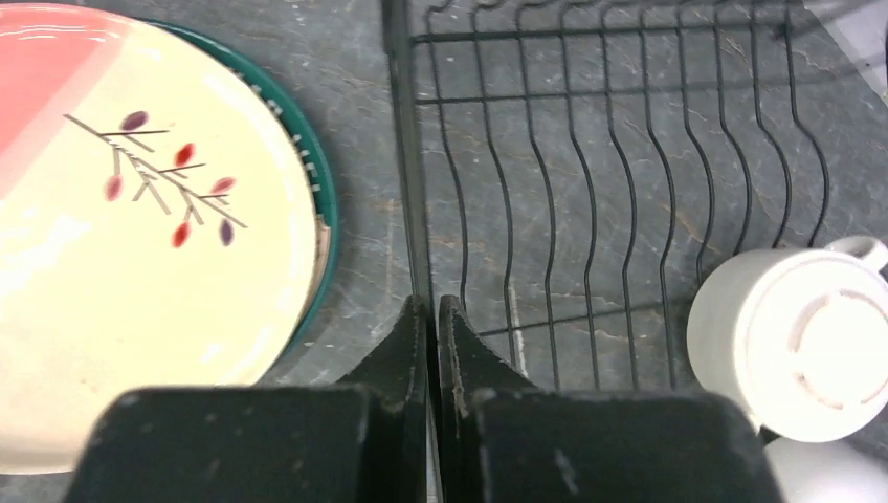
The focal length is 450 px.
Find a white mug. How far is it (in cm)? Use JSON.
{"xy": [787, 322], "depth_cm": 24.5}
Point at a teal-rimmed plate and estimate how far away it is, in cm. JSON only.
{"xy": [253, 75], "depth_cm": 23.2}
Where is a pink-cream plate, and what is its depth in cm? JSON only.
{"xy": [158, 231], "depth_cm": 22.0}
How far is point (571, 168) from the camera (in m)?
0.291
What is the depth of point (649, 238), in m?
0.302
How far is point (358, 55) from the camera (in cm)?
26.4
